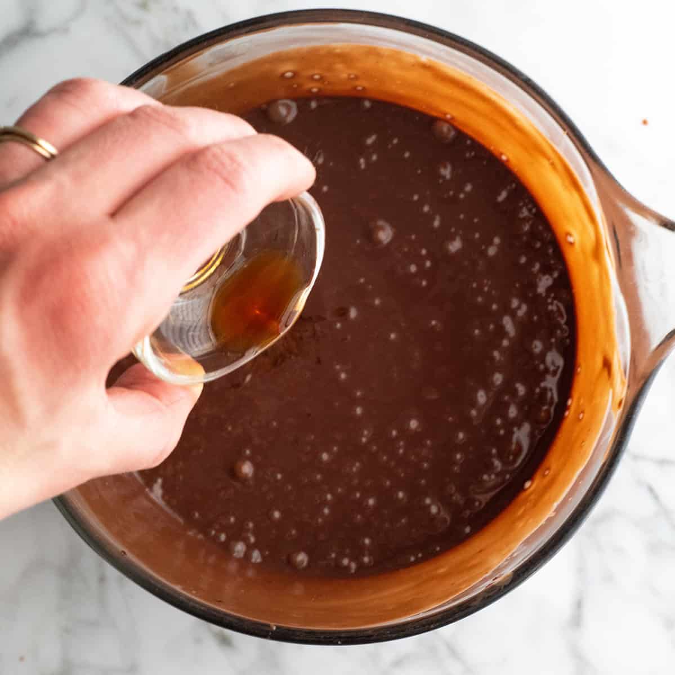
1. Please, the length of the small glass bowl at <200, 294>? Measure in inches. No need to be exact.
close to 3 inches
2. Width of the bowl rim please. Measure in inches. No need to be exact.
Around 7 inches, I'd say.
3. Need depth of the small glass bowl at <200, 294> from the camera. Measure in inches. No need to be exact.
The camera is 14 inches from the small glass bowl at <200, 294>.
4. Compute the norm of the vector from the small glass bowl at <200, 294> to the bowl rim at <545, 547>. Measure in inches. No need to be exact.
About 5 inches apart.
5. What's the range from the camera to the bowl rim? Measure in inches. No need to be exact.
14 inches, roughly.
